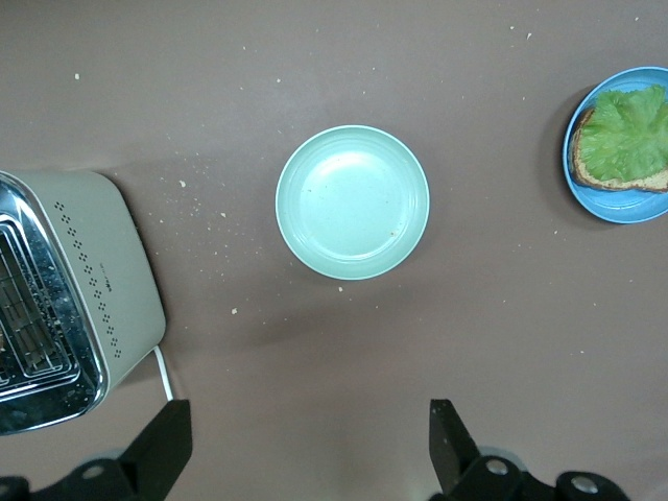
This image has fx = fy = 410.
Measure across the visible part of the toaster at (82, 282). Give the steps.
Actual span ≈ 26.3 cm
Edge pixels: (82, 172), (82, 413)
Span in the image = 413 - 172 = 241 px
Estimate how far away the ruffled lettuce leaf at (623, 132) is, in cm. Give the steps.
Actual span ≈ 11.1 cm
Edge pixels: (623, 92), (623, 181)
Span in the image = 181 - 92 = 89 px
Depth = focal length * actual span / span in the image = 410 * 11.1 / 89 = 51.1 cm
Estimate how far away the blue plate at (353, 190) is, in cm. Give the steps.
Actual span ≈ 19.8 cm
Edge pixels: (352, 125), (352, 279)
Span in the image = 279 - 125 = 154 px
Depth = focal length * actual span / span in the image = 410 * 19.8 / 154 = 52.7 cm
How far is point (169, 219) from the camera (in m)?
0.535
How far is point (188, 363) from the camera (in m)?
0.576
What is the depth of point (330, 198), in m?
0.535
